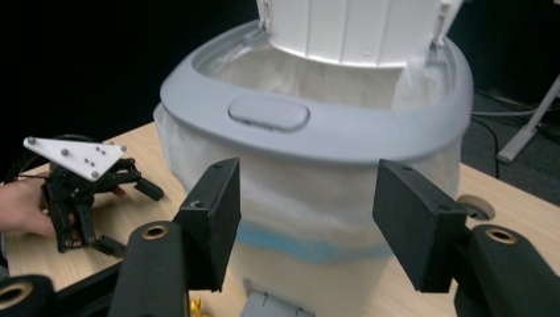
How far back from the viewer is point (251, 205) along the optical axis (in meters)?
0.160

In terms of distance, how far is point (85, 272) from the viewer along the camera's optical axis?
1.137ft

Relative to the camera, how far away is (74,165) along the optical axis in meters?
0.301

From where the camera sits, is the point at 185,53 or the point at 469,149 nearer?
the point at 185,53

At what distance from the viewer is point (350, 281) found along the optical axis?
21.4 cm

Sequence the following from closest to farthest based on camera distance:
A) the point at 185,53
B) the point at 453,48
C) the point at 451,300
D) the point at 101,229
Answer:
the point at 453,48 → the point at 451,300 → the point at 101,229 → the point at 185,53

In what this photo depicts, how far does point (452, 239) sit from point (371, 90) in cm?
22.8

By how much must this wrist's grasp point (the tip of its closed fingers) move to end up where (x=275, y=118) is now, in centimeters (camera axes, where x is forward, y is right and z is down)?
(2.5, -1.1, -2.6)

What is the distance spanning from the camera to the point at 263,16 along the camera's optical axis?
0.866 ft

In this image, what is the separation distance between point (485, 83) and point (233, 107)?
2323 mm

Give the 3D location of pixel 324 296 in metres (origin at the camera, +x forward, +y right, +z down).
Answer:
(0.234, 0.036, 0.113)

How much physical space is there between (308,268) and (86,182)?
0.933 ft

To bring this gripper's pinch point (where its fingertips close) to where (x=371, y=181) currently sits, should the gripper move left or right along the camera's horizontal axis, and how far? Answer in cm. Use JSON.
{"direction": "right", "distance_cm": 3.3}

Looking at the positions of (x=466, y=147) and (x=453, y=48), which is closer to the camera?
(x=453, y=48)

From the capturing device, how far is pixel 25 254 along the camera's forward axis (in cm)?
36.7

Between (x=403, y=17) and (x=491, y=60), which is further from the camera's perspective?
(x=491, y=60)

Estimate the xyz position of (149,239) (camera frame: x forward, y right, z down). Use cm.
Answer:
(6.4, -2.9, 1.8)

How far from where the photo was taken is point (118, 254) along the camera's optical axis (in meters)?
0.346

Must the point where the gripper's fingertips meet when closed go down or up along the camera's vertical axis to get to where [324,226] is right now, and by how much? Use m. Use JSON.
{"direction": "down", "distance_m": 0.029}

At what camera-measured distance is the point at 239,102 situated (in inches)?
5.84

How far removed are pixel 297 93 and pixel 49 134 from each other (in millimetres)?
1046

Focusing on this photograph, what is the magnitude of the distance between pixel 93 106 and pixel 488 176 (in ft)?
3.877

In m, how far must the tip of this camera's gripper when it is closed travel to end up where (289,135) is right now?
0.026

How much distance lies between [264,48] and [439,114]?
181mm

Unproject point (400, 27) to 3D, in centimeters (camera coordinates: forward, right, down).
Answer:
(22.6, 9.6, -10.4)

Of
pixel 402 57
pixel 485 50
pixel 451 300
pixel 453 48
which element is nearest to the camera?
pixel 453 48

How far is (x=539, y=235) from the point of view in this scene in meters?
0.370
